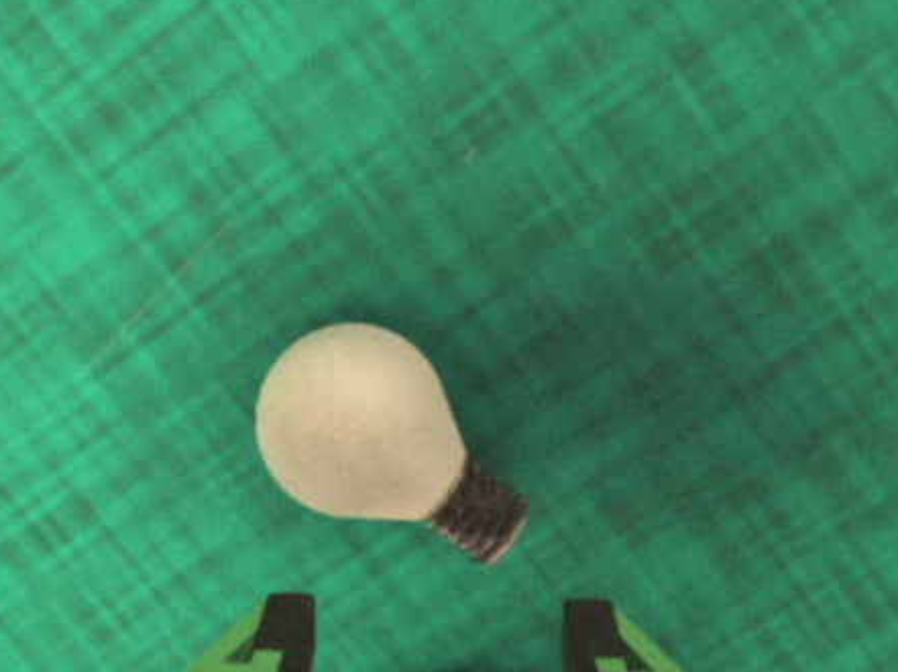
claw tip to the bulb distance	0.03m
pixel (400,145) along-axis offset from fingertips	0.05m
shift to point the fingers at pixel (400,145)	left by 0.01m, then up by 0.06m
